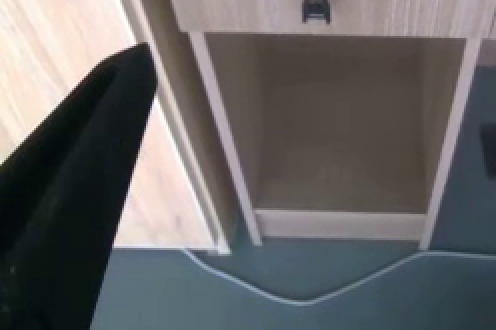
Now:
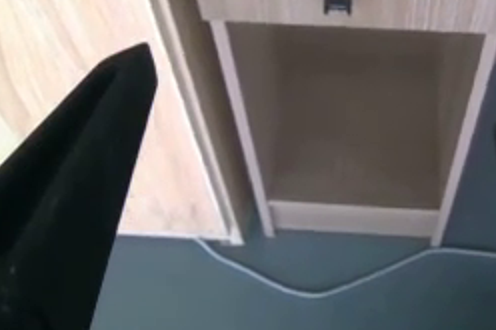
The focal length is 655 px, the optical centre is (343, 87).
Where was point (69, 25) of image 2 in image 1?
[44, 39]
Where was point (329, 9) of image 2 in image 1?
[307, 17]
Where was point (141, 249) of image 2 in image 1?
[126, 261]
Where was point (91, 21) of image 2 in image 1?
[66, 35]
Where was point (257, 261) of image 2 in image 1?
[244, 269]
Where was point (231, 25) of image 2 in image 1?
[209, 35]
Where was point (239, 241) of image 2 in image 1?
[226, 250]
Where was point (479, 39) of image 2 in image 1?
[459, 43]
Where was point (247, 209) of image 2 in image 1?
[233, 218]
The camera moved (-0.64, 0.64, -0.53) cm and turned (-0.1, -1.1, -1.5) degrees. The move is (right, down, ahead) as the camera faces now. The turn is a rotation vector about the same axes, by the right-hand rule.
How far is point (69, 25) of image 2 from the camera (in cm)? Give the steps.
In image 1: (44, 39)
Lens distortion: small
Corrected for the turn = (44, 39) rotated by (0.1, 1.1, 1.5) degrees = (60, 31)
Shift in x = 60 - 69 = -9 px, too small to triangulate
Depth by eye: about 63.1 cm
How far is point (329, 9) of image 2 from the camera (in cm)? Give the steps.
In image 1: (307, 17)
Lens distortion: small
Corrected for the turn = (307, 17) rotated by (0.1, 1.1, 1.5) degrees = (321, 15)
Shift in x = 321 - 329 = -8 px, too small to triangulate
Depth by eye: about 59.2 cm
